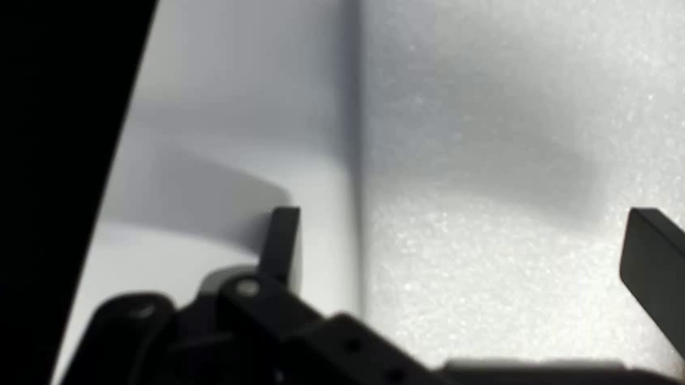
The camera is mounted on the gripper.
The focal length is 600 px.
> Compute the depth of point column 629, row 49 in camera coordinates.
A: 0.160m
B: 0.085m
A: 0.160m
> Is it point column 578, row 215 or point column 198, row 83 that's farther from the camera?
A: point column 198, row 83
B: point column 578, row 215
B: point column 578, row 215
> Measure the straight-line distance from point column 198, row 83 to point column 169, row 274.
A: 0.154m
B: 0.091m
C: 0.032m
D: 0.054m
D: 0.054m
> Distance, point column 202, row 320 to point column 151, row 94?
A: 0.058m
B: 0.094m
A: 0.058m
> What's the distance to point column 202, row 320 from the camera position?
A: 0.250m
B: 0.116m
B: 0.116m
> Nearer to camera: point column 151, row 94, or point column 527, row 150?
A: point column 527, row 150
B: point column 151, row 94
B: point column 151, row 94
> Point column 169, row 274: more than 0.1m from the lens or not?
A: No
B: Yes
B: Yes
